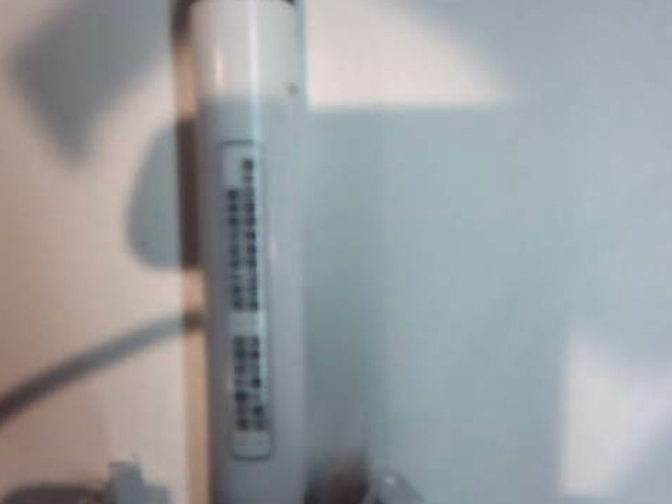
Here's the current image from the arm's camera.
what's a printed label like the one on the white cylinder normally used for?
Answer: giving information about the item
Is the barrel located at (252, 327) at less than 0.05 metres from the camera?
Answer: no
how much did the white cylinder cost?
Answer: i can't tell what it cost from a photo.
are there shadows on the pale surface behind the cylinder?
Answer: yes, there are grey shadows across it.
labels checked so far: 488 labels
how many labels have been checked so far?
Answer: 488 labels have been checked so far.
